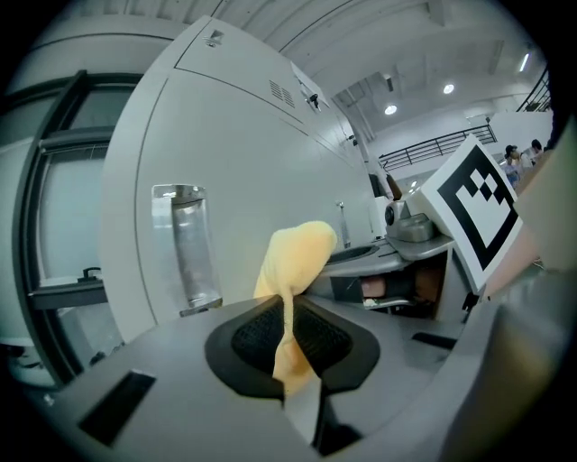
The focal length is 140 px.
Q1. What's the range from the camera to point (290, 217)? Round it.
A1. 18 centimeters.

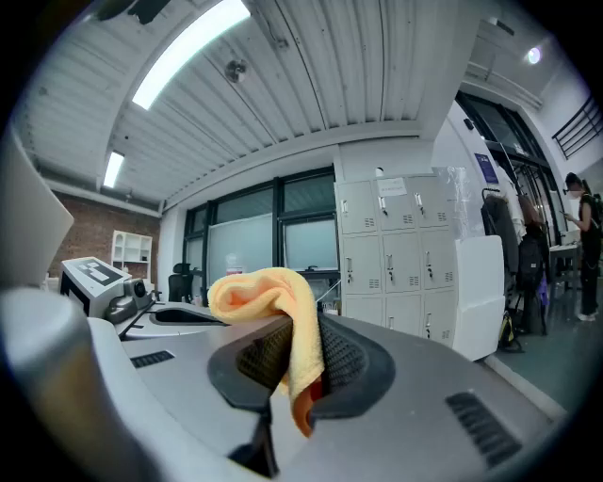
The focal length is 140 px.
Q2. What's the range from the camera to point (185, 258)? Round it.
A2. 295 centimeters.

